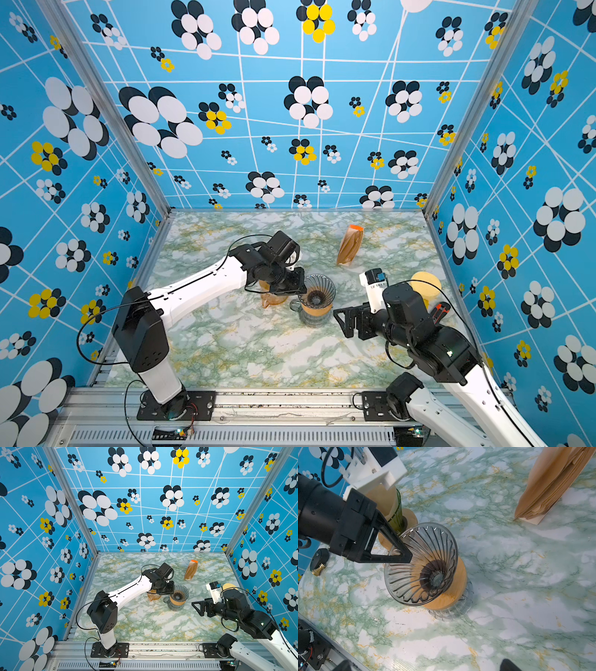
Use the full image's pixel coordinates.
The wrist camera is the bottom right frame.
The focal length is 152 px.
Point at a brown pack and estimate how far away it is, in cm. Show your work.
Pixel: (549, 482)
Endpoints: (533, 466), (566, 489)
Span in the image = sqrt((566 - 533)**2 + (489 - 466)**2) = 40 px
Real span ~ 6.9 cm
Depth = focal length * real span / span in the image = 152 * 6.9 / 40 = 26.2 cm
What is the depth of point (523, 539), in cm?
32.5
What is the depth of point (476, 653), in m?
0.291
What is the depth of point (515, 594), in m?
0.298
